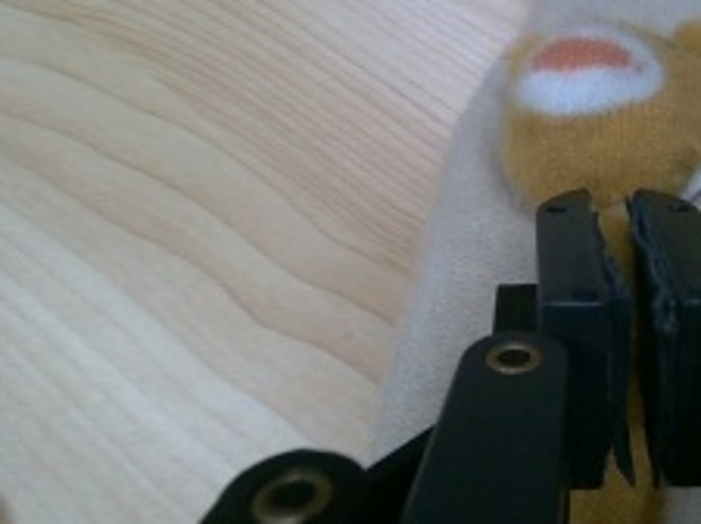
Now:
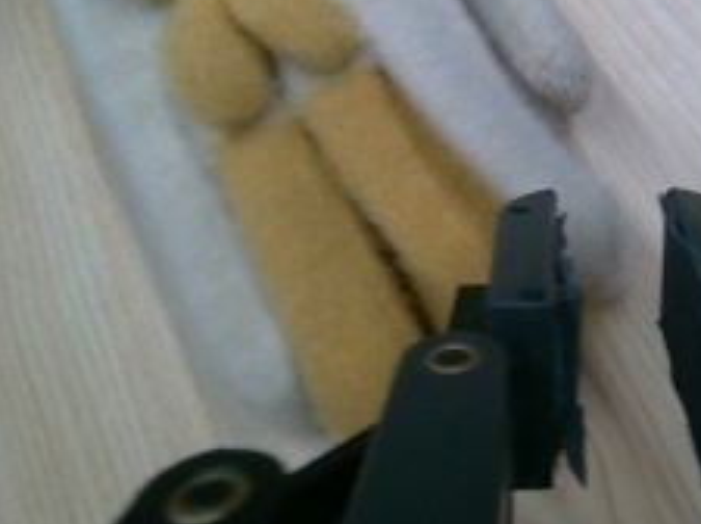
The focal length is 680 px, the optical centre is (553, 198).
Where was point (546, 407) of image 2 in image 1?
on the gripper
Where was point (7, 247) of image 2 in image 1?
out of view
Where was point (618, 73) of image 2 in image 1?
[35, 424]
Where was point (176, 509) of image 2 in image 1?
on the gripper
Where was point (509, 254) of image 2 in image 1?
on the gripper
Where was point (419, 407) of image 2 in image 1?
on the gripper
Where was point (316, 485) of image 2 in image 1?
on the gripper
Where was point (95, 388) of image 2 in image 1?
out of view
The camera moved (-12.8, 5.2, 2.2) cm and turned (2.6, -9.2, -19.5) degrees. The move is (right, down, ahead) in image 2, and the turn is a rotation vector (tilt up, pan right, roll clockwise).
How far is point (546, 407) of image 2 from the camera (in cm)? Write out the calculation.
Same point in image 1: it moves with the camera, so can't triangulate
Depth by eye ~ 7.3 cm
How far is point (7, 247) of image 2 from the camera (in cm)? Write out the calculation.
Same point in image 1: out of view, so can't triangulate
Depth by eye ~ 15.3 cm
